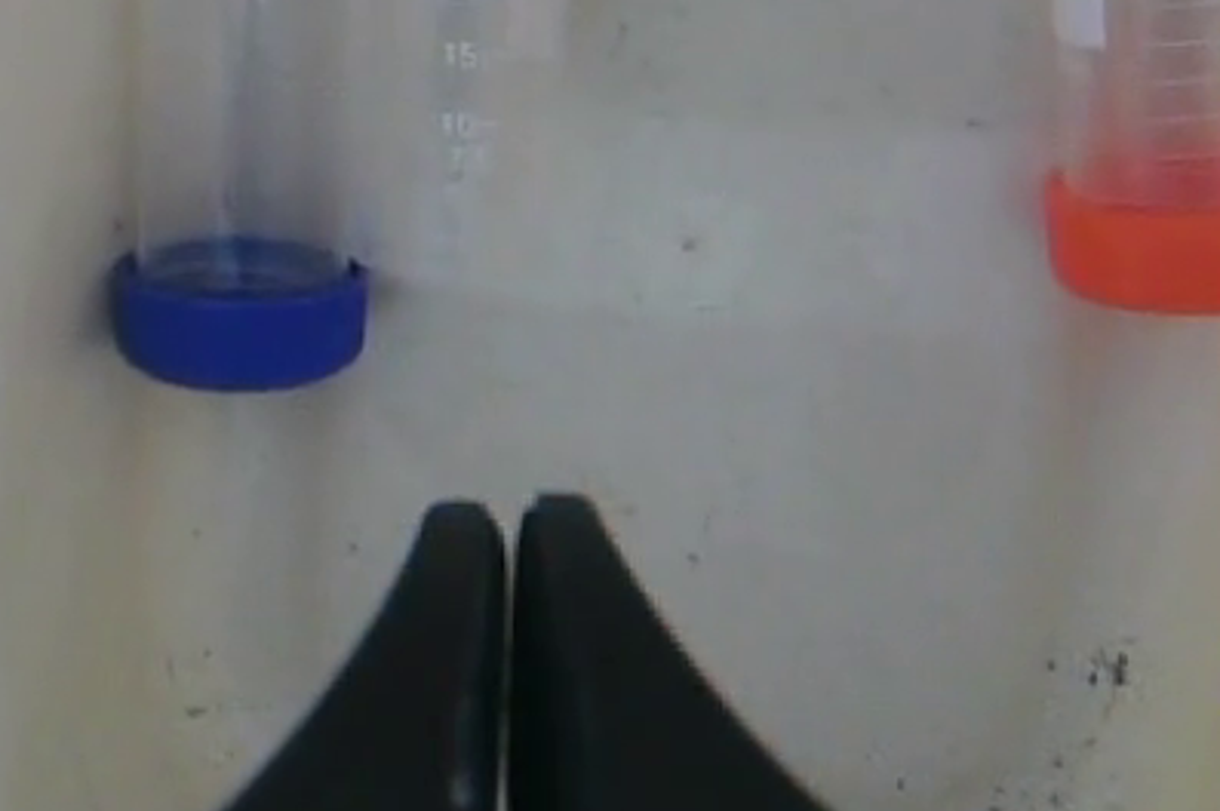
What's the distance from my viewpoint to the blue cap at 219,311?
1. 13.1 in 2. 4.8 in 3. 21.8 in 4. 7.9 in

4.

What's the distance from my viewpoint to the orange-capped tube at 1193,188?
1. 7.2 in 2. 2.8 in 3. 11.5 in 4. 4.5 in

1.

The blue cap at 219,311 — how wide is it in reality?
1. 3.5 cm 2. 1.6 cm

1.

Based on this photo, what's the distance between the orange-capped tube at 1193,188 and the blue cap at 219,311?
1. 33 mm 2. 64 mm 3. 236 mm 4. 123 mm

4.

